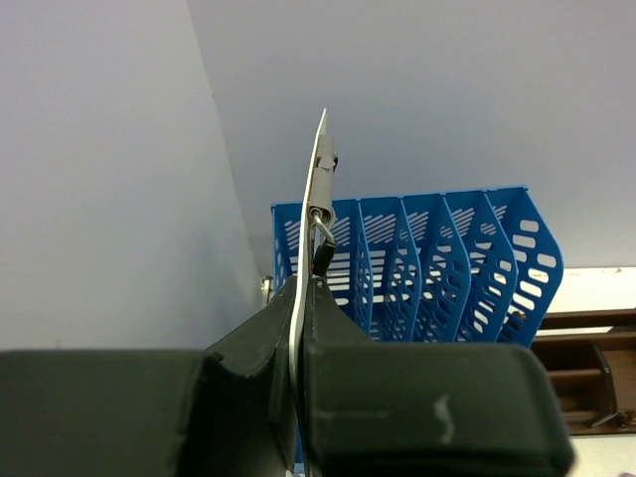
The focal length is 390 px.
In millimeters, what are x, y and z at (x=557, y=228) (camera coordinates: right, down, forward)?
(413, -27, 670)

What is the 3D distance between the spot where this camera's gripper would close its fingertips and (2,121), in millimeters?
168

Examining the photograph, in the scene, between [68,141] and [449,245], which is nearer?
[68,141]

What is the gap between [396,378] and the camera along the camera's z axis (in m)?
0.03

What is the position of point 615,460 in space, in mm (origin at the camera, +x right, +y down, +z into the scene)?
(416, 306, 543)

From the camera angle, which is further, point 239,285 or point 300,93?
point 239,285

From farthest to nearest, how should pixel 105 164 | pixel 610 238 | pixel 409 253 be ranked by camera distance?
pixel 610 238 → pixel 409 253 → pixel 105 164

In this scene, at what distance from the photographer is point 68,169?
0.23 m

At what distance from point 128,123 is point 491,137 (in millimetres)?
454

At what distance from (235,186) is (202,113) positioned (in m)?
0.16

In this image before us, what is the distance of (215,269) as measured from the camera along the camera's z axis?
1.676 feet

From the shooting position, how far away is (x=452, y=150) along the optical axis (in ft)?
1.81

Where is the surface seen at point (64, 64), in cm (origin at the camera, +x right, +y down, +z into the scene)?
(-15.2, -10.6, 22.7)

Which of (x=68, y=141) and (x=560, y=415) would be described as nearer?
(x=560, y=415)

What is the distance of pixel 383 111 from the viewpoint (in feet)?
1.65

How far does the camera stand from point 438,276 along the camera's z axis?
51.4cm

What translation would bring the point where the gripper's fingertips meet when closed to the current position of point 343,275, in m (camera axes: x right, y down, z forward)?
(0.040, 0.033, 0.451)

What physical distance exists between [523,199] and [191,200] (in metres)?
0.40

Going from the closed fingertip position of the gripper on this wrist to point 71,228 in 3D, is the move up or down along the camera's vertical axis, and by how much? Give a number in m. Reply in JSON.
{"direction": "up", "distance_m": 0.026}

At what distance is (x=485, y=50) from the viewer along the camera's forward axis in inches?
17.52

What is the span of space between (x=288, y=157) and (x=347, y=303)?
25.2 cm

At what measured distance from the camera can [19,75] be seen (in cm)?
19.5

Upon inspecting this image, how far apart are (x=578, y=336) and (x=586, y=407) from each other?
0.351ft

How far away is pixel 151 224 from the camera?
33.7 cm

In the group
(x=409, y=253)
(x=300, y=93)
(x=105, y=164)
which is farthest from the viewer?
(x=300, y=93)

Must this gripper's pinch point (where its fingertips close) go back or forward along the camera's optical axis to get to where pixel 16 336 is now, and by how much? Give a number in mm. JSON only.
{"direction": "forward", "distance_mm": 38}

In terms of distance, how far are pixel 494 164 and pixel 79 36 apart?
0.52 metres
